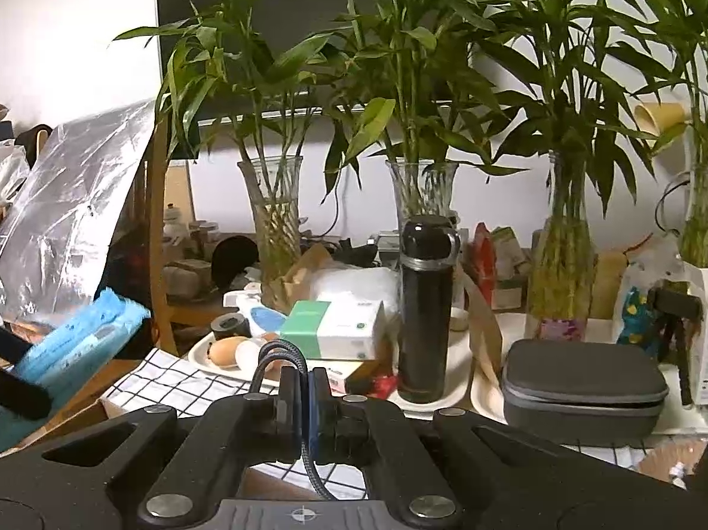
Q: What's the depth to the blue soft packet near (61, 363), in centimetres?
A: From where the picture was taken, the blue soft packet near (61, 363) is about 21.7 centimetres away.
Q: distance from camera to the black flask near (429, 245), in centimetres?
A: The camera is separated from the black flask near (429, 245) by 49.6 centimetres.
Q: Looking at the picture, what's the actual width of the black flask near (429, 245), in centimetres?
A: The real-world width of the black flask near (429, 245) is close to 6.0 centimetres.
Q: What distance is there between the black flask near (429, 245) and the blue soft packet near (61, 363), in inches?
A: The black flask near (429, 245) and the blue soft packet near (61, 363) sit about 15.8 inches from each other.
